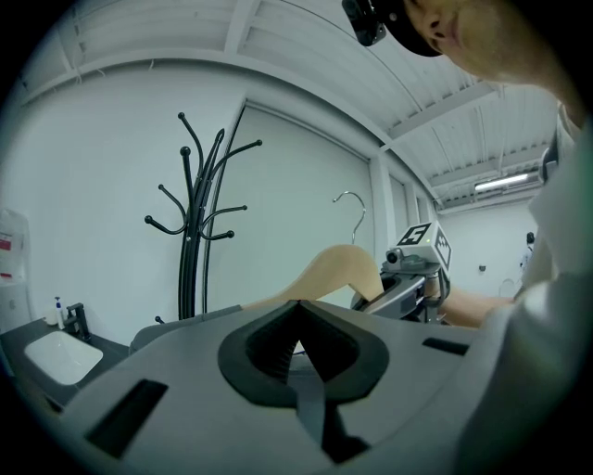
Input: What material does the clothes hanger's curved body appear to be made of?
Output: Wood
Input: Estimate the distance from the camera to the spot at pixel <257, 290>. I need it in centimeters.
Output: Approximately 81.9 cm.
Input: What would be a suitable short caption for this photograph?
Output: Gripper view beside a coat rack
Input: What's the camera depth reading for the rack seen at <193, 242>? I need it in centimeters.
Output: Approximately 35.0 cm.
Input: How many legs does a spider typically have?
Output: Eight
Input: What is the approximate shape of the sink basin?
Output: Rectangular with rounded corners
